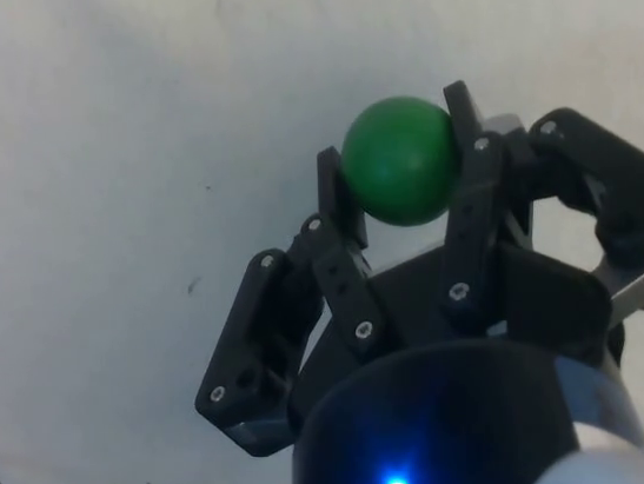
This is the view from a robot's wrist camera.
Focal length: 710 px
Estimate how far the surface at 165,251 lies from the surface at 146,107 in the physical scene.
about 9.2 centimetres
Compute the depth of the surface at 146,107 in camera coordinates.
about 35.7 centimetres
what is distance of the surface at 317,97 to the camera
about 34.8 centimetres
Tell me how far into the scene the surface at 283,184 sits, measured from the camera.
about 38.0 centimetres
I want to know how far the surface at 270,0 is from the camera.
about 32.0 centimetres
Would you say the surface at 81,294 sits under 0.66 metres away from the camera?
yes
